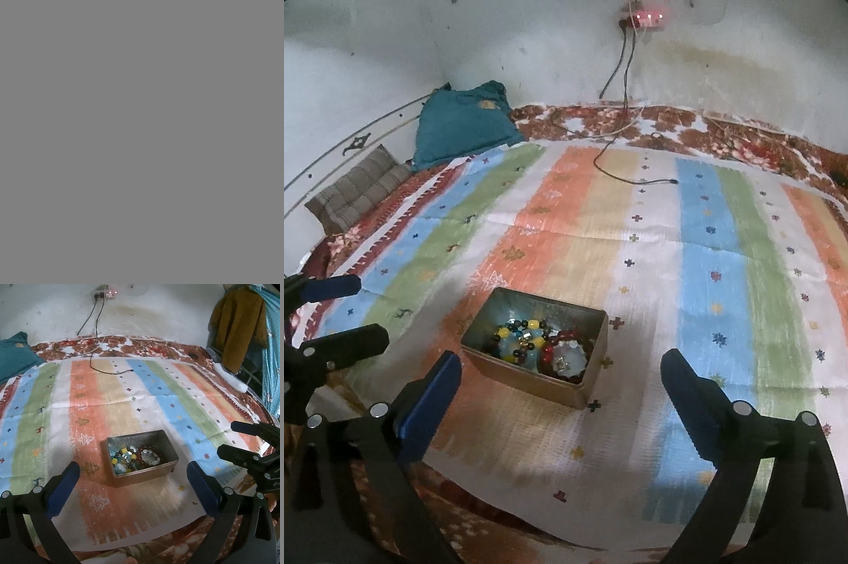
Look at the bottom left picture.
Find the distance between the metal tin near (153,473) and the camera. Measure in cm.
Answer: 26.7 cm
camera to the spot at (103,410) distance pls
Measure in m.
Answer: 0.417 m
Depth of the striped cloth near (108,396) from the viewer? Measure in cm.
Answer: 47.2 cm
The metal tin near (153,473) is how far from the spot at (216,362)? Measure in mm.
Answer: 1325 mm
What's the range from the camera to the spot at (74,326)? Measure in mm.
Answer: 730 mm
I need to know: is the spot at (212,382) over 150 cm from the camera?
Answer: No
